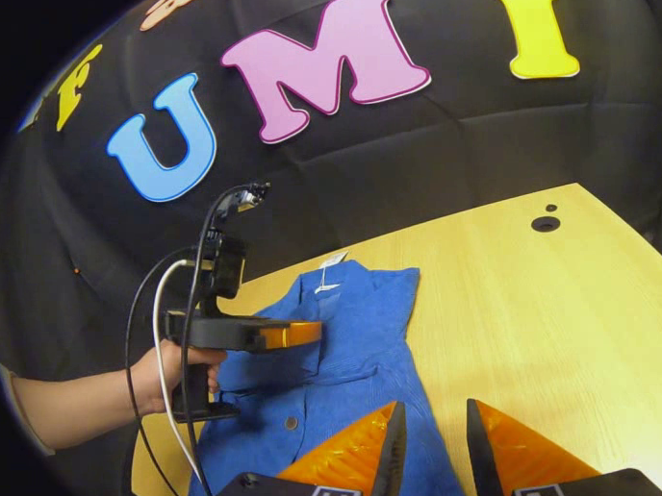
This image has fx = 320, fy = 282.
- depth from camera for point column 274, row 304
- Roughly 67.9 cm
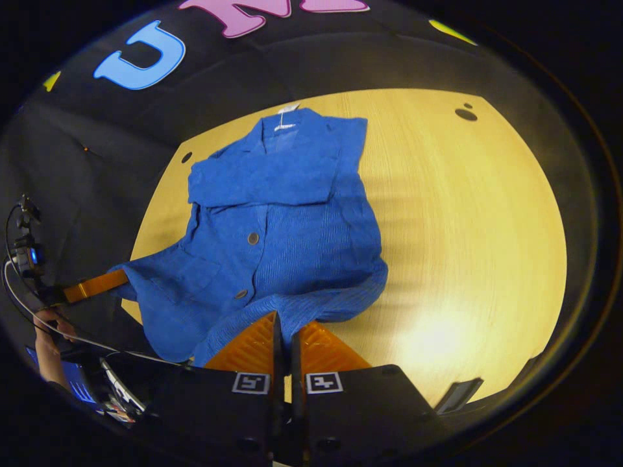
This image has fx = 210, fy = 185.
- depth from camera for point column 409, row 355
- Roughly 19.6 cm
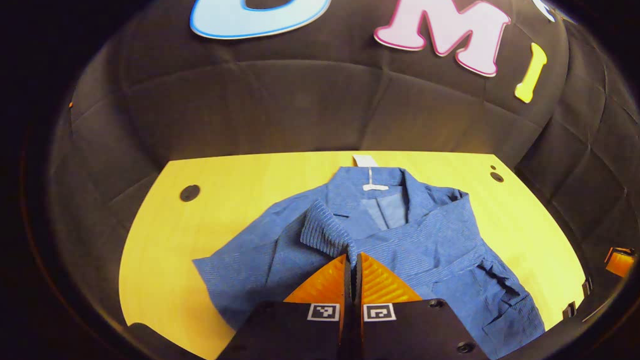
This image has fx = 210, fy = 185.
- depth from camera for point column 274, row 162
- Roughly 51.5 cm
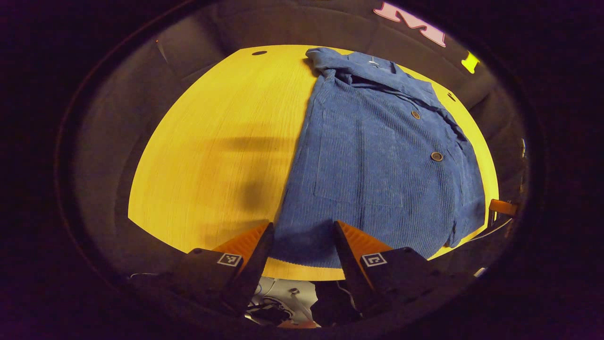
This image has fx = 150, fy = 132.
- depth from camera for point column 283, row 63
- Roughly 29.7 cm
